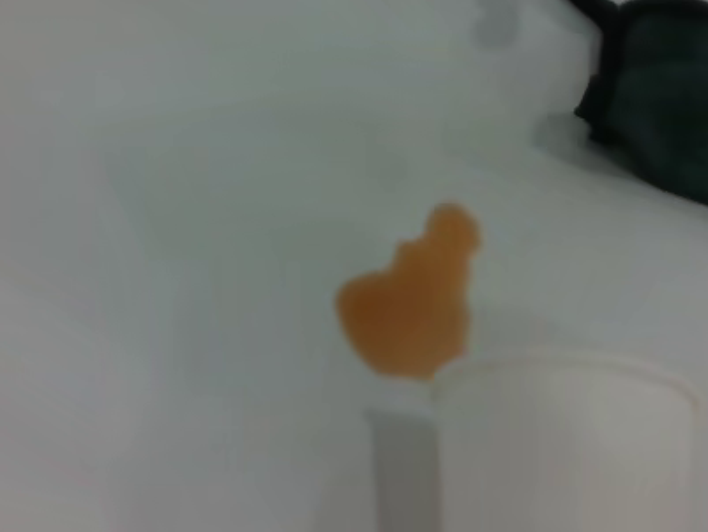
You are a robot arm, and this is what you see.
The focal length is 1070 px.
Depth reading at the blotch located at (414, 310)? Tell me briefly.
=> Roughly 35.5 centimetres from the viewpoint.
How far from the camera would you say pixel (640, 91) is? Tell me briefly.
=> It's roughly 41.1 centimetres from the lens.
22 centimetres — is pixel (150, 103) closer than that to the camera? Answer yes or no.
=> no
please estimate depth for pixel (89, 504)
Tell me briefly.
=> Somewhere near 29.4 centimetres.
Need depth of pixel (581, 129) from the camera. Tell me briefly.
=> About 42.1 centimetres.
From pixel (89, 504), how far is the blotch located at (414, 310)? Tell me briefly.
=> 12.1 centimetres
